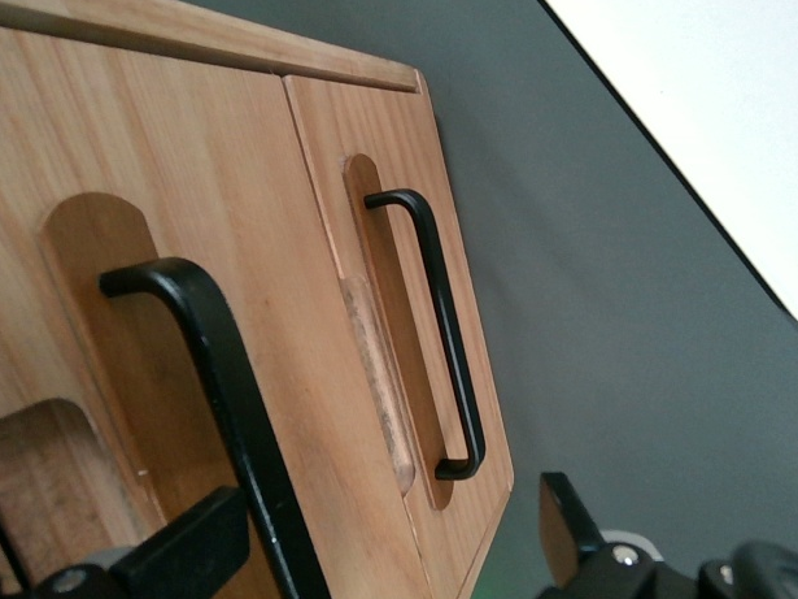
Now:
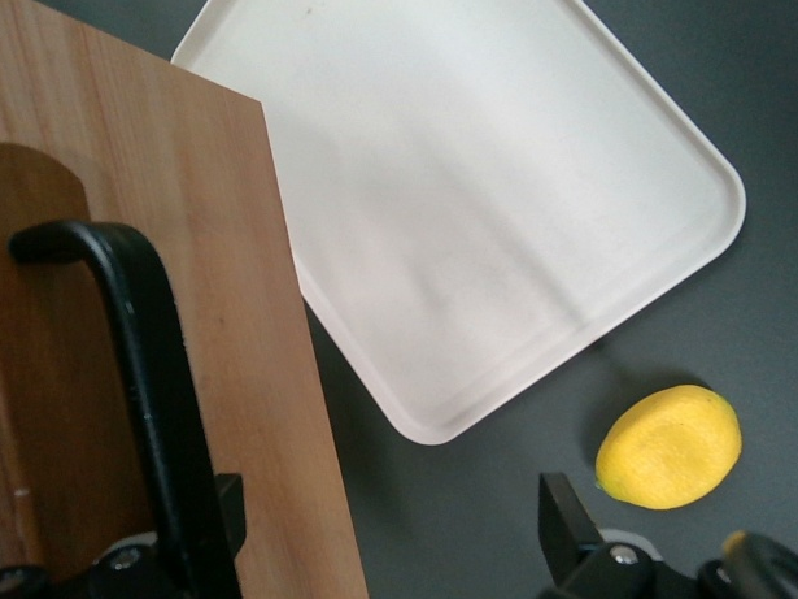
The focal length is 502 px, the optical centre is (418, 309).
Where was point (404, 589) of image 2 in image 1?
[750, 495]
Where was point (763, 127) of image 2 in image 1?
out of view
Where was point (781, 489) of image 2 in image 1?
out of view
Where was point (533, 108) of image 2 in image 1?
out of view
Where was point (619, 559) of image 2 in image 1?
on the gripper
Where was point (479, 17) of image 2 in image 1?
out of view
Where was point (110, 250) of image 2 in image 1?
moved
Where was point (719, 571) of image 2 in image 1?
on the gripper
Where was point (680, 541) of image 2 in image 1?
out of view
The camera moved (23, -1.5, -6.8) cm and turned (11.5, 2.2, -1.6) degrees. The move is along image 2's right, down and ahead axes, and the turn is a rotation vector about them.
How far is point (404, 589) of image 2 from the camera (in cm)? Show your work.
Match in image 1: (750, 495)
Lens distortion: small
Without the rotation = (750, 495) rotated by (-11.5, -2.2, 1.6) degrees = (748, 624)
Shift in x = 748 - 404 = 344 px
Pixels from centre = 748 - 418 = 330 px
Depth = (focal length * move right - pixels from centre * move ahead) / shift = (502 * 23 - 330 * (-6.8)) / 344 = (11546 - (-2244)) / 344 = 13790 / 344 = 40.1 cm
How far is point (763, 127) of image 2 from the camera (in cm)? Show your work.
Match in image 1: out of view, so can't triangulate
Depth: about 26.8 cm
